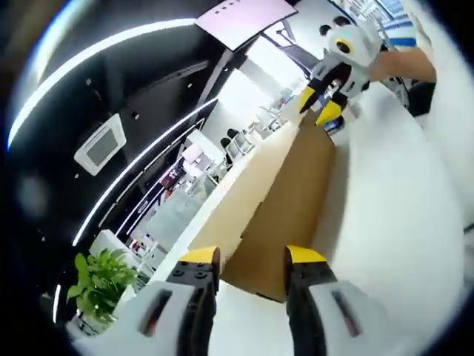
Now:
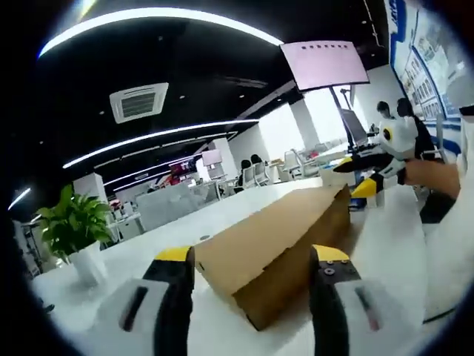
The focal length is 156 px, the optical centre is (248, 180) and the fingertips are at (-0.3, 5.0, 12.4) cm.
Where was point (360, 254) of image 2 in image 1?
[357, 173]
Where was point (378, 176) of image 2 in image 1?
[340, 95]
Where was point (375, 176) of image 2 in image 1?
[336, 96]
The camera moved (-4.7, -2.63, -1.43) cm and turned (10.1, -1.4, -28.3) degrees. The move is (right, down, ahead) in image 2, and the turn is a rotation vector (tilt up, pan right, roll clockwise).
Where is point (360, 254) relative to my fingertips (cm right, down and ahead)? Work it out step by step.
In image 1: (357, 173)
Lens distortion: too large to triangulate
Depth by eye ≈ 19.0 cm
Right of the camera ≈ 18.8 cm
Down from the camera ≈ 12.4 cm
Offset = (right, down, depth) − fingertips = (18.8, 12.4, 19.0) − (-0.3, 5.0, 12.4) = (19.1, 7.4, 6.6) cm
Would closing now pinch that exact spot? no
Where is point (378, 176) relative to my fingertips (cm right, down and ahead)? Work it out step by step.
In image 1: (340, 95)
Lens distortion: too large to triangulate
Depth by eye ≈ 20.5 cm
Right of the camera ≈ 22.9 cm
Down from the camera ≈ -0.7 cm
Offset = (right, down, depth) − fingertips = (22.9, -0.7, 20.5) − (-0.3, 5.0, 12.4) = (23.2, -5.7, 8.1) cm
Would closing now pinch that exact spot? no
